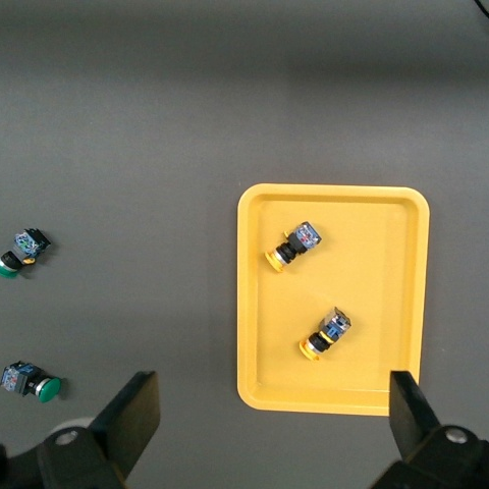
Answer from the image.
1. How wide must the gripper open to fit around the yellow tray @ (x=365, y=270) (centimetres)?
26.7 cm
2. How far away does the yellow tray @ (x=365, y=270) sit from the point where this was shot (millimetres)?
587 mm
